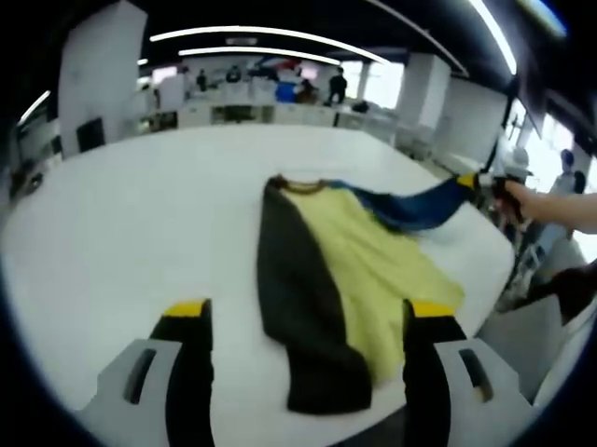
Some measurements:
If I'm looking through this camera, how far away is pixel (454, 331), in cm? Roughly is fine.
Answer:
7 centimetres.
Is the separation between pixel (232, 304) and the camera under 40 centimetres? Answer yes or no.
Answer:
Yes.
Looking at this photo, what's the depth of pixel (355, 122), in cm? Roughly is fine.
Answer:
227 centimetres.
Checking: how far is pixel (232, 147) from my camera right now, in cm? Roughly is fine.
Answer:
64 centimetres.
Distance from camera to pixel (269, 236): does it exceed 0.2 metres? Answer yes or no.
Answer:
Yes.
